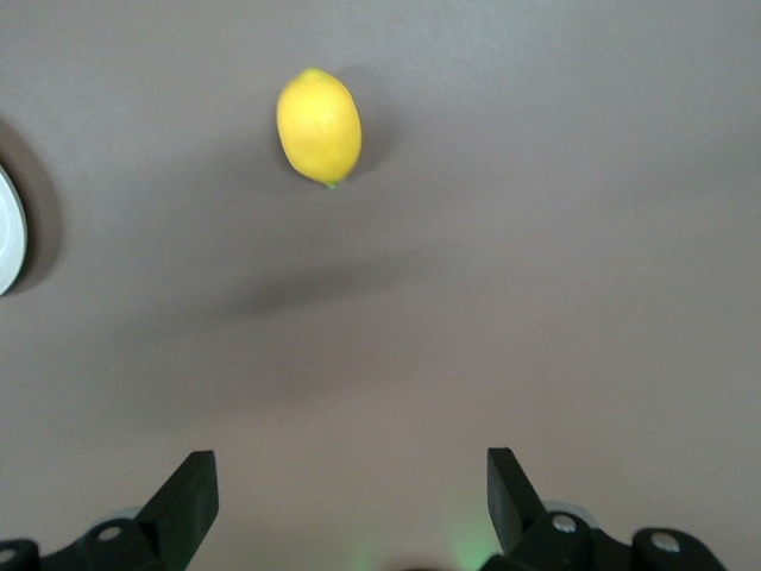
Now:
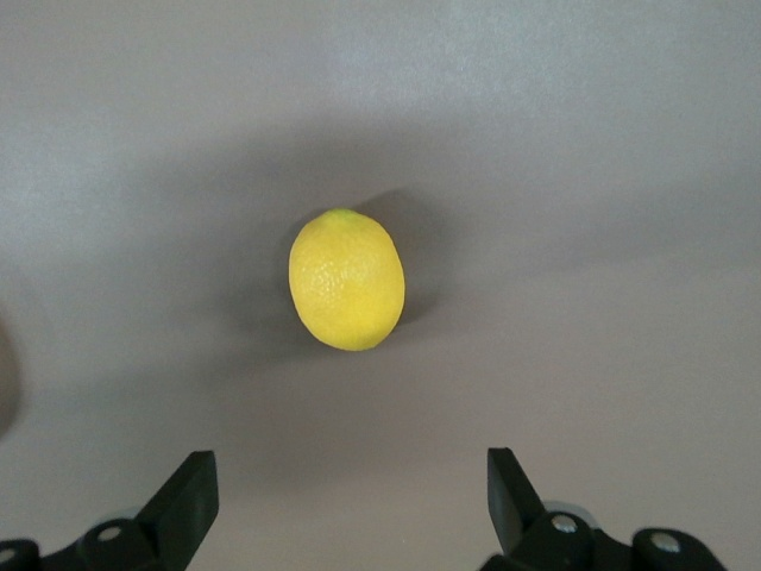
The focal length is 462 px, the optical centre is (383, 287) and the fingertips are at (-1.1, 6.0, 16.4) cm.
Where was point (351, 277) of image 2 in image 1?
[322, 114]
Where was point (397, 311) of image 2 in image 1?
[356, 147]
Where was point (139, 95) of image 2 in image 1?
out of view
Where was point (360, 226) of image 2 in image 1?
[329, 80]
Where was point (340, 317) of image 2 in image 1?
[315, 146]
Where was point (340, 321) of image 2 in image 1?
[315, 150]
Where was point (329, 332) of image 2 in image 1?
[307, 159]
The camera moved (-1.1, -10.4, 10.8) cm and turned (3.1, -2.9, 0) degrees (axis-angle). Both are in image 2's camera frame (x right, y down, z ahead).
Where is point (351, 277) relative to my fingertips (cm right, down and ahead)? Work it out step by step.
In image 1: (322, 114)
Lens distortion: small
Without the rotation = (322, 114) rotated by (-3.1, 2.9, 0) degrees = (347, 143)
Shift in y = 143 - 277 = -134 px
Pixels from centre = 143 - 287 = -144 px
Depth = (focal length × move down - pixels from centre × move ahead) / shift = (462 × (-10.4) - (-144) × 10.8) / (-134) = (-4804.8 - (-1555.2)) / (-134) = -3249.6 / (-134) = 24.3 cm
Right of the camera = (x - centre x) × depth / focal length = (351 - 383) × 24.3 / 462 = -1.7 cm
Down from the camera = (y - centre y) × depth / focal length = (277 - 287) × 24.3 / 462 = -0.5 cm
From the fingertips = (right, down, depth) - fingertips = (-1.7, -0.5, 24.3) - (-1.1, 6.0, 16.4) = (-0.6, -6.5, 7.9) cm
Would the fingertips close on that exact spot? no
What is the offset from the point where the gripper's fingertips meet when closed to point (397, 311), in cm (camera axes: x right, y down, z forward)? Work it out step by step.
In image 1: (356, 147)
Lens distortion: small
Without the rotation = (356, 147) rotated by (-3.1, 2.9, 0) degrees = (380, 174)
Shift in y = 174 - 311 = -137 px
Pixels from centre = 174 - 287 = -113 px
Depth = (focal length × move down - pixels from centre × move ahead) / shift = (462 × (-10.4) - (-113) × 10.8) / (-137) = (-4804.8 - (-1220.4)) / (-137) = -3584.4 / (-137) = 26.2 cm
Right of the camera = (x - centre x) × depth / focal length = (397 - 383) × 26.2 / 462 = 0.8 cm
Down from the camera = (y - centre y) × depth / focal length = (311 - 287) × 26.2 / 462 = 1.4 cm
From the fingertips = (right, down, depth) - fingertips = (0.8, 1.4, 26.2) - (-1.1, 6.0, 16.4) = (1.9, -4.6, 9.8) cm
Would the fingertips close on that exact spot? no
